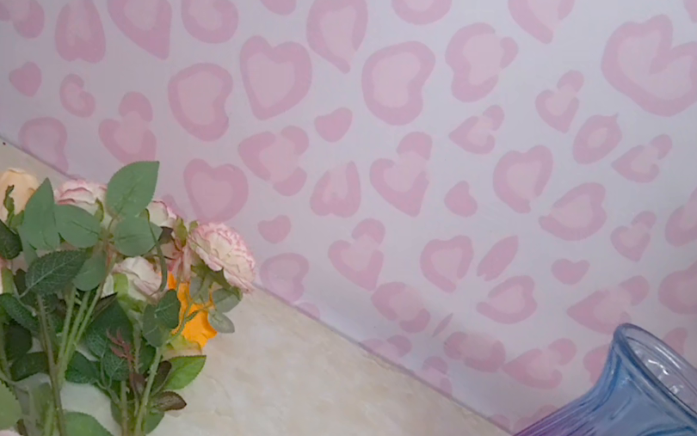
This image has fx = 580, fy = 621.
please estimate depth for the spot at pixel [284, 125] 61.8 cm
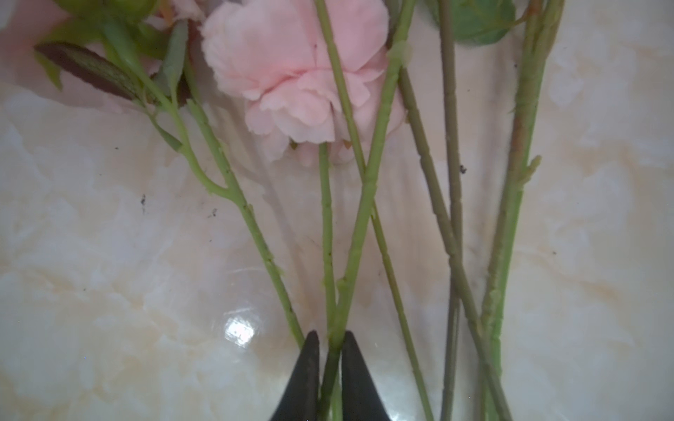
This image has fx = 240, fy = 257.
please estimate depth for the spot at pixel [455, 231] 11.1 cm
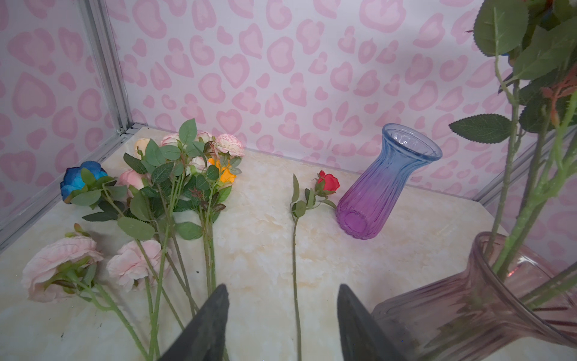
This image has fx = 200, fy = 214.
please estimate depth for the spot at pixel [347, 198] 44.2 cm
